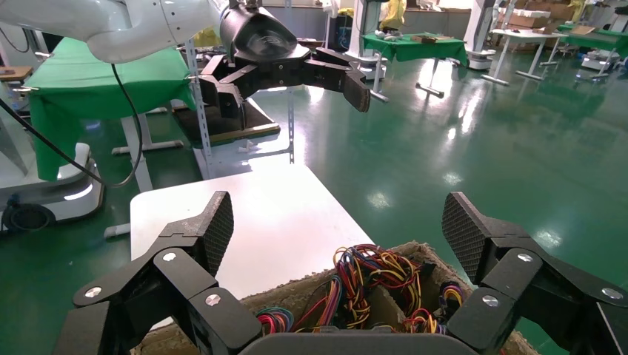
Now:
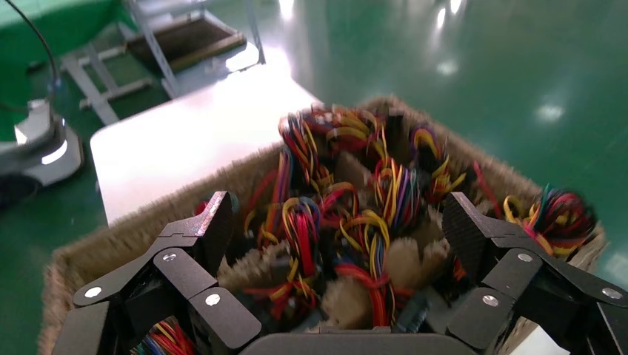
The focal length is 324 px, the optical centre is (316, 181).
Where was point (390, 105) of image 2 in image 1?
[421, 249]
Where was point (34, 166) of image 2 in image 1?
[55, 202]
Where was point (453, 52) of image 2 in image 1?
[461, 173]
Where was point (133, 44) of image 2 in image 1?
[178, 111]
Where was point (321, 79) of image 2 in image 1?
[337, 173]
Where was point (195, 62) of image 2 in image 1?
[231, 140]
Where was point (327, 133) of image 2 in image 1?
[370, 266]
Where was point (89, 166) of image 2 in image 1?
[104, 210]
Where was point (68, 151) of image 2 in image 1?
[91, 193]
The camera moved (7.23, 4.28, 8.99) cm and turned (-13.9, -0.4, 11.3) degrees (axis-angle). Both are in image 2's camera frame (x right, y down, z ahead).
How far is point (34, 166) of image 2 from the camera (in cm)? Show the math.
Match in image 1: (55, 202)
Lens distortion: small
Without the rotation = (55, 202) rotated by (13.9, 0.4, -11.3) degrees = (61, 174)
Parallax in x = 61 - 34 = 27 px
Pixels from centre = 61 - 316 = -255 px
Depth = (focal length × move right - pixels from centre × move ahead) / parallax = (324 × 7.23 - (-255) × 8.99) / 27 = (2342.52 - (-2292.45)) / 27 = 4634.97 / 27 = 171.7 cm
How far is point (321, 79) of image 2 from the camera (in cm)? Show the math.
Match in image 1: (337, 173)
Lens distortion: small
Without the rotation = (337, 173) rotated by (13.9, 0.4, -11.3) degrees = (330, 88)
Parallax in x = 330 - 321 = 9 px, too small to triangulate
Estimated depth ≈ 226.8 cm
